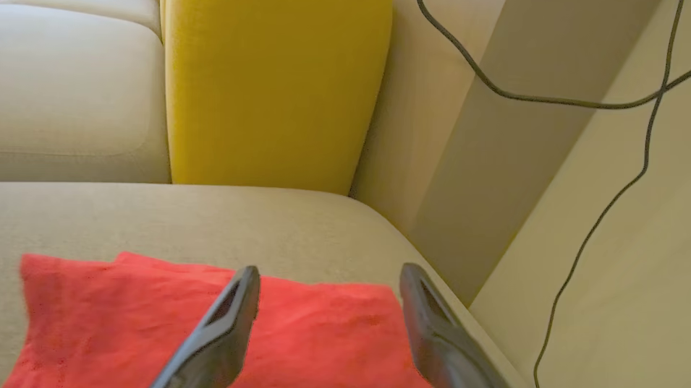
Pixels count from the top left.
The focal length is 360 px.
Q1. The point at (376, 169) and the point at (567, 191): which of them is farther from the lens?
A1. the point at (376, 169)

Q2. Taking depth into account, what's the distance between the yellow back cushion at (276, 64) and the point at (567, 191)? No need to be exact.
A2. about 44 cm

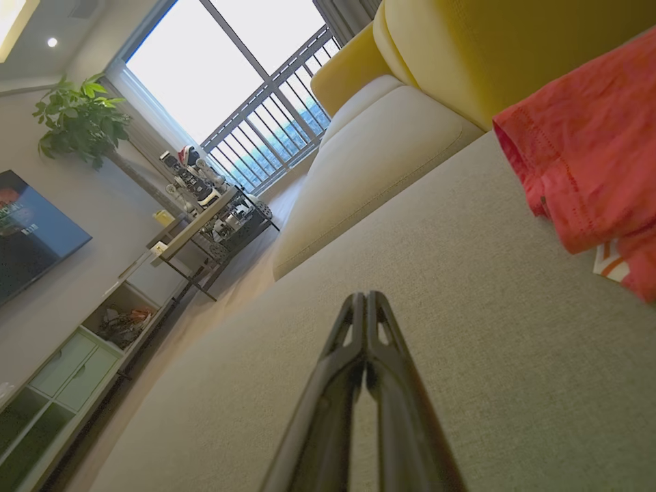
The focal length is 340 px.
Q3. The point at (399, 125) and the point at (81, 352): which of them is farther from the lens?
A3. the point at (81, 352)

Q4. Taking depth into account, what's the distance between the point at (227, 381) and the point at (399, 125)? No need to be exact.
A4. about 76 cm

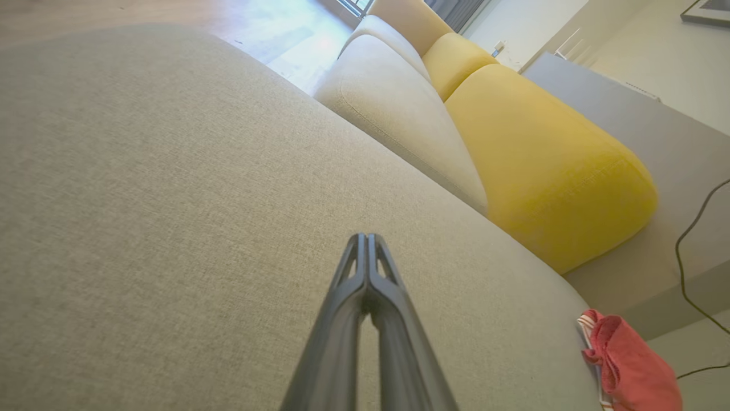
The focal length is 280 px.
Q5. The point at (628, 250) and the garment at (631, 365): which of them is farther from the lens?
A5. the point at (628, 250)

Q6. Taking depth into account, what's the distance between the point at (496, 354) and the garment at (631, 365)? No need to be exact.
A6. about 31 cm

